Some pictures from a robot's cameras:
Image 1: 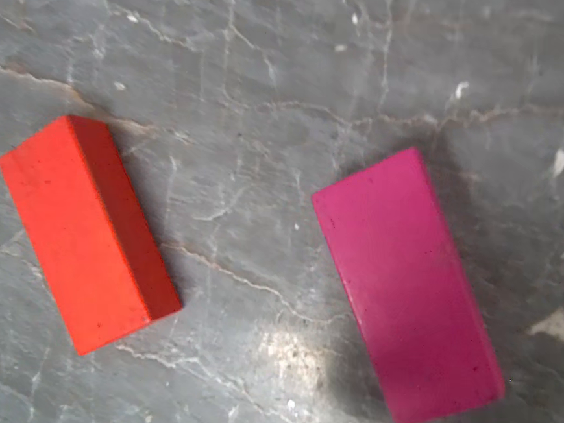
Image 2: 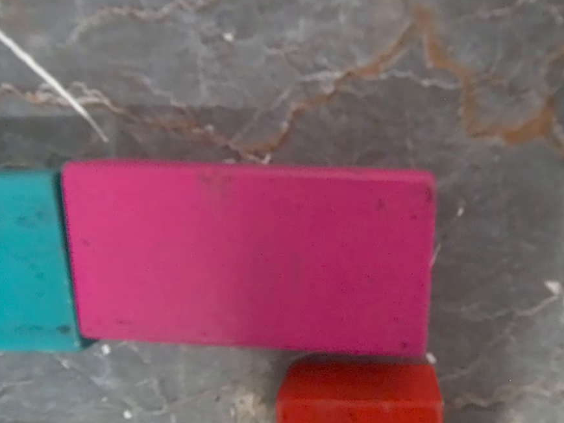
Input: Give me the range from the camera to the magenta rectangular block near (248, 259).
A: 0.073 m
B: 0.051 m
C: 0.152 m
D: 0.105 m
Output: A: 0.073 m
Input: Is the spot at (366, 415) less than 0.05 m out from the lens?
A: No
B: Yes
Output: A: No
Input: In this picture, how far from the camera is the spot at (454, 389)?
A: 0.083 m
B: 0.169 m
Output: A: 0.083 m
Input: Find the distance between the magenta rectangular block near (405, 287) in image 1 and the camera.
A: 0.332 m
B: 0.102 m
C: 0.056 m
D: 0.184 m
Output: B: 0.102 m
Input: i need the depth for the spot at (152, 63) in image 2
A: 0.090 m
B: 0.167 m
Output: A: 0.090 m
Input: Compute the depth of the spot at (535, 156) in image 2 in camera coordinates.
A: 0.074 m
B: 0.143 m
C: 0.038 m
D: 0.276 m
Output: A: 0.074 m
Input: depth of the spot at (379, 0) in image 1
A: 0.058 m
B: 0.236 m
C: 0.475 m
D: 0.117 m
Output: D: 0.117 m
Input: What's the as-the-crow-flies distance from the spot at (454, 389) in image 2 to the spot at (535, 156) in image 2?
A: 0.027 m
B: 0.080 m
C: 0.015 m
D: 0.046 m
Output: D: 0.046 m
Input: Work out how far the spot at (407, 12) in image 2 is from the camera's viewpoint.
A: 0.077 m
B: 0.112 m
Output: A: 0.077 m
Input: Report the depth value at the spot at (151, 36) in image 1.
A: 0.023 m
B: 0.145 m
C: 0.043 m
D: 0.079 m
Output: B: 0.145 m
